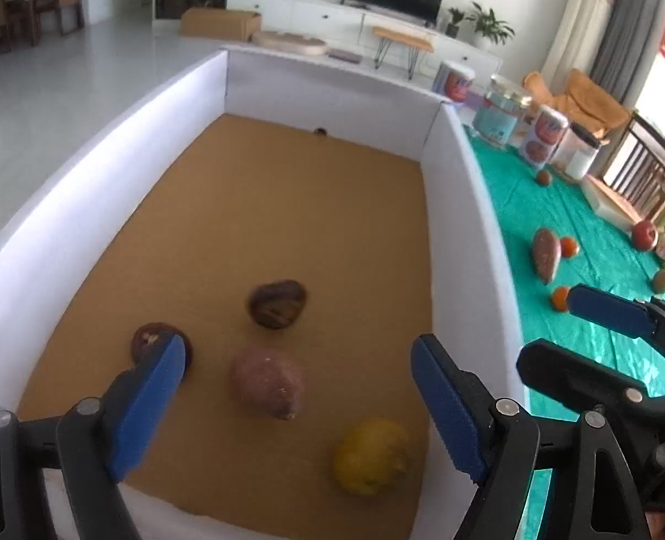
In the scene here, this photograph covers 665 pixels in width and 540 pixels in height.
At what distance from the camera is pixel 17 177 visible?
945 millimetres

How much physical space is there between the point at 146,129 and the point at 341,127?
0.25 meters

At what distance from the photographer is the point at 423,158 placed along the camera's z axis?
42.3cm

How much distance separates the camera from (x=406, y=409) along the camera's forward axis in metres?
0.23

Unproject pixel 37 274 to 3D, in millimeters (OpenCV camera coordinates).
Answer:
(-192, 7, 159)

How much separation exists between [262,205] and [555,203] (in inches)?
19.65

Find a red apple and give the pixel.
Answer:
(644, 234)

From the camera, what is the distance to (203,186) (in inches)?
12.53

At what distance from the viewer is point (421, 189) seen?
0.40 m

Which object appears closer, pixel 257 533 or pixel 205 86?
pixel 257 533

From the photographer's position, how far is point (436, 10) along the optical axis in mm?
2081

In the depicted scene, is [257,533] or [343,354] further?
[343,354]

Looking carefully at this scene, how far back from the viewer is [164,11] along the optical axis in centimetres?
218.5

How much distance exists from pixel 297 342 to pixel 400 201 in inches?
8.32

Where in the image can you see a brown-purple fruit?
[265,379]

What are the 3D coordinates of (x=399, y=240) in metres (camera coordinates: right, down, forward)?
(0.067, -0.028, 0.333)

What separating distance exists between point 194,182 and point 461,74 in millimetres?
454

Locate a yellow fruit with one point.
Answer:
[374,456]

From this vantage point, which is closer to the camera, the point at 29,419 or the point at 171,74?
the point at 29,419

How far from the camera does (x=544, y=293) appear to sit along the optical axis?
1.136ft

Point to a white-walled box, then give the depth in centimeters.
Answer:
[464, 189], 27.3 centimeters
